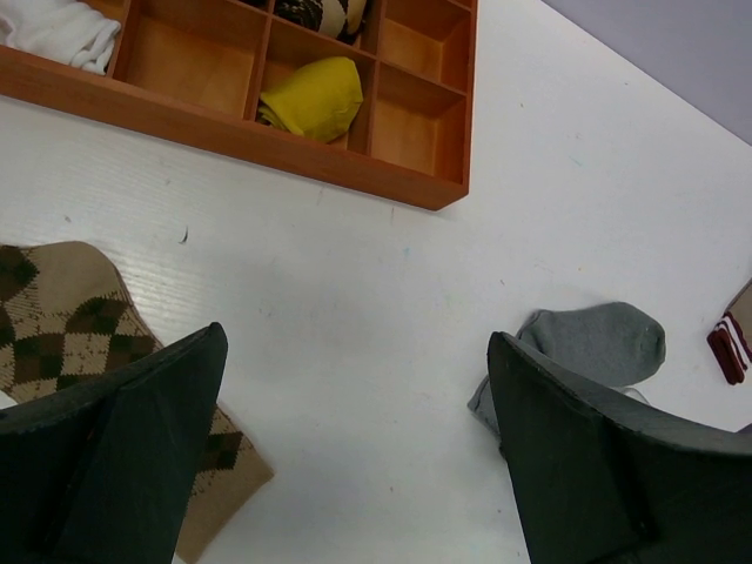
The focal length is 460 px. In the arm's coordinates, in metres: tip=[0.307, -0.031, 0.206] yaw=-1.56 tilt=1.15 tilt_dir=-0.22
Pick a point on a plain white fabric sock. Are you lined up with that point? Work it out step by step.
Plain white fabric sock: pixel (66, 32)
Spot straight below the gripper: (241, 362)
Offset right in the picture ~ -0.124 m
Offset up in the picture ~ 0.187 m
Picture right, in the arm's axes = (cos(yaw), sin(yaw)) = (cos(-1.56), sin(-1.56)) = (0.011, -1.000)
Picture up, in the arm's axes = (-sin(yaw), cos(yaw)) = (1.000, 0.011)
Move = offset right * picture right + offset up * picture up = -0.124 * (0.011, -1.000) + 0.187 * (1.000, 0.011) = (0.186, 0.126) m
Target = tip + move = (0.307, -0.031) + (0.186, 0.126) = (0.493, 0.095) m
Distance to move = sqrt(0.186**2 + 0.126**2) = 0.225 m
Lined up (within 0.02 m)? 0.225 >= 0.02, so no
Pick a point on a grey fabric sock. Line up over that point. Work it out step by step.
Grey fabric sock: pixel (612, 343)
Spot straight below the gripper: (241, 362)
Offset right in the picture ~ 0.374 m
Offset up in the picture ~ 0.029 m
Picture right, in the arm's axes = (cos(yaw), sin(yaw)) = (cos(-1.56), sin(-1.56)) = (0.011, -1.000)
Picture up, in the arm's axes = (-sin(yaw), cos(yaw)) = (1.000, 0.011)
Move = offset right * picture right + offset up * picture up = 0.374 * (0.011, -1.000) + 0.029 * (1.000, 0.011) = (0.033, -0.374) m
Target = tip + move = (0.307, -0.031) + (0.033, -0.374) = (0.340, -0.405) m
Distance to move = sqrt(0.033**2 + (-0.374)**2) = 0.375 m
Already lined up (within 0.02 m)? 0.375 >= 0.02, so no
